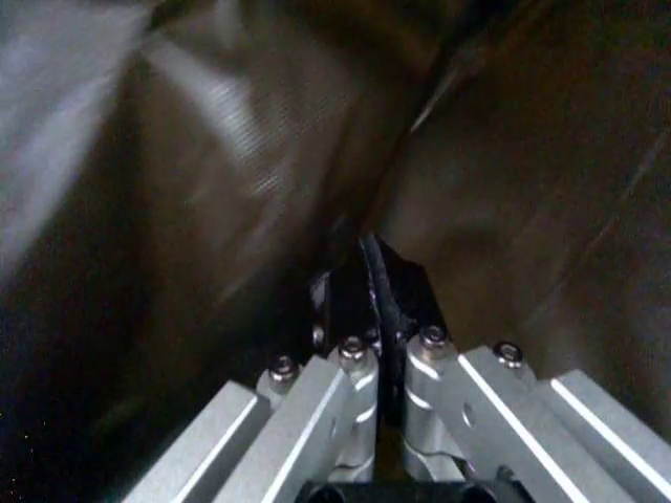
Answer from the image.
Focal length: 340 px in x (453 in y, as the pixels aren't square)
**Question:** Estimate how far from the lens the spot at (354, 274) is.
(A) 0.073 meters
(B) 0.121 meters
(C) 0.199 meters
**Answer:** B

